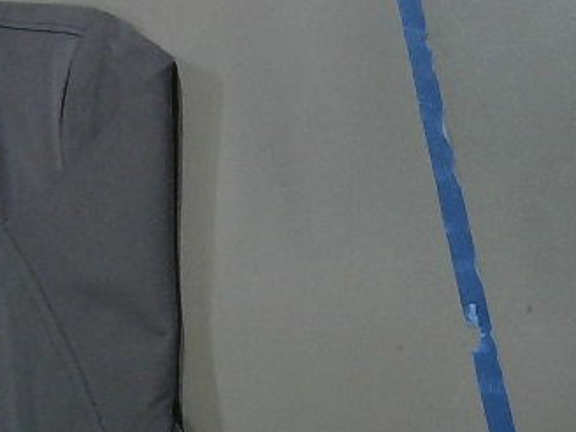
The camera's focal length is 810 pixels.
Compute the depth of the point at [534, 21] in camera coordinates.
Around 31.8 centimeters.

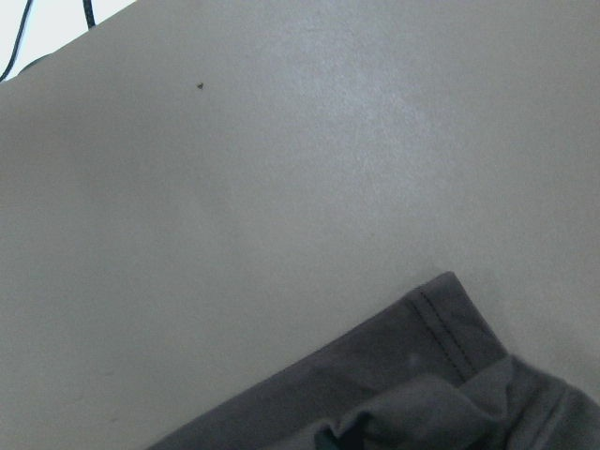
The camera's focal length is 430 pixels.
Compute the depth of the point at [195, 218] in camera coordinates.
Around 22.6 centimeters.

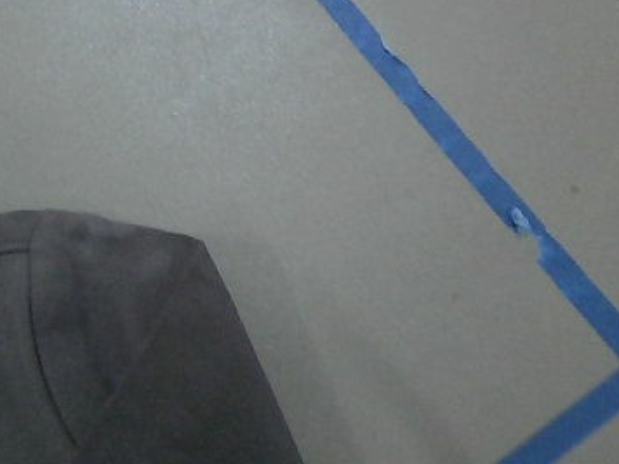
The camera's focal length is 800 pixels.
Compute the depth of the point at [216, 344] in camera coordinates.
Around 26.8 centimeters.

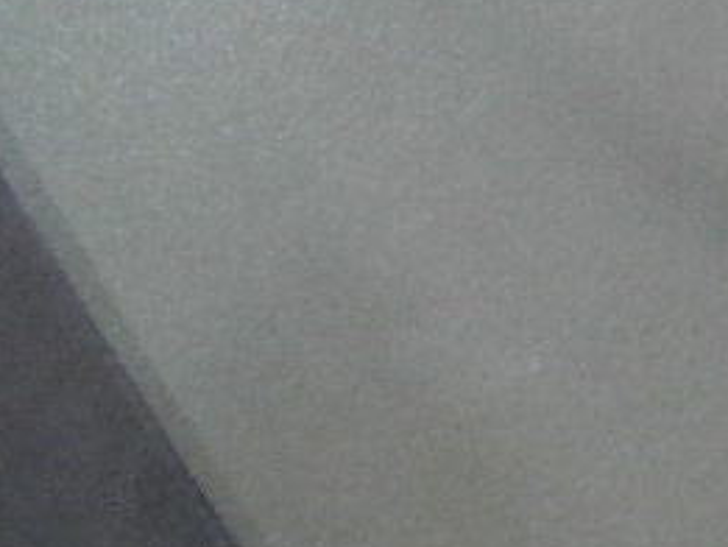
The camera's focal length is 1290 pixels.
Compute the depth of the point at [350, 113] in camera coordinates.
Around 17.6 centimeters.

